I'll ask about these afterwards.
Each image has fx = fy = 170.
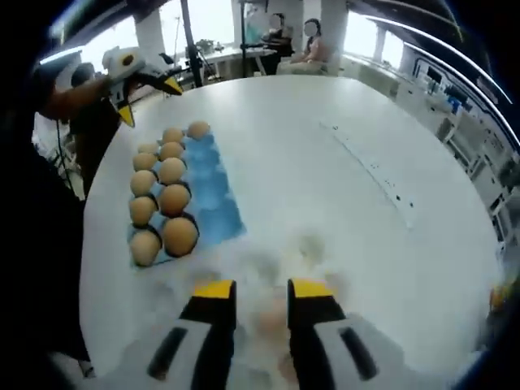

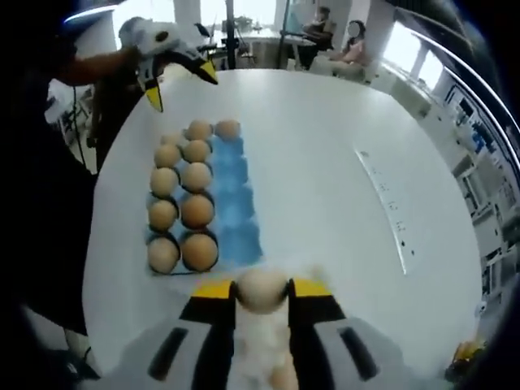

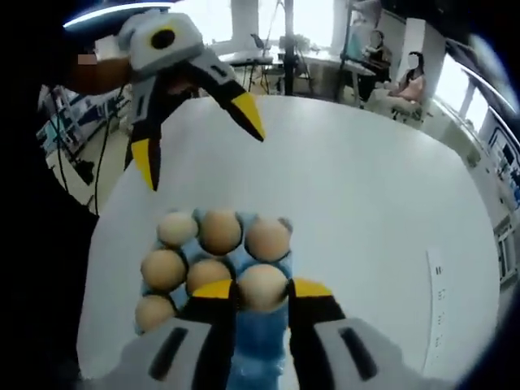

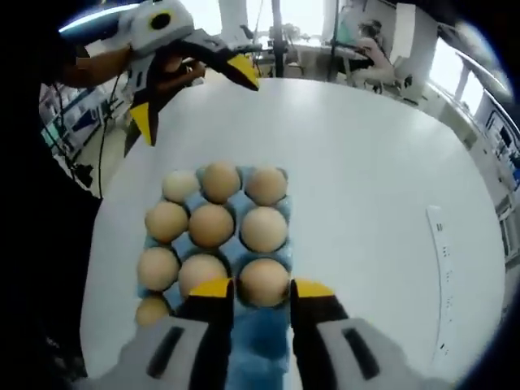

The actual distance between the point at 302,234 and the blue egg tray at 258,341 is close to 0.115m.
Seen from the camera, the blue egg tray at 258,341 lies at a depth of 0.101m.
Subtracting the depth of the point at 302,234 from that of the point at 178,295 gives -0.062m.
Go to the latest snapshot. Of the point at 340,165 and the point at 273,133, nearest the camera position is the point at 340,165.
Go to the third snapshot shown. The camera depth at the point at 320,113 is 0.373m.
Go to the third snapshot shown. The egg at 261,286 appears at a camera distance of 0.100m.
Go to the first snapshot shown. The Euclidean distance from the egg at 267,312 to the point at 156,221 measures 0.149m.
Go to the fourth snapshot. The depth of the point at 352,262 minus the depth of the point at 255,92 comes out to -0.219m.
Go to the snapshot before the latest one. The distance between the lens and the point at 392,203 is 0.216m.
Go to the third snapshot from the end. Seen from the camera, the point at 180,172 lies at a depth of 0.212m.
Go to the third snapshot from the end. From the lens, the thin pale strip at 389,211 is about 0.246m away.
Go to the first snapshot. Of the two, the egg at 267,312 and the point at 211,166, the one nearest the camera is the egg at 267,312.
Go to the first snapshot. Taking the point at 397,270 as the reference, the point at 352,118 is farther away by 0.215m.
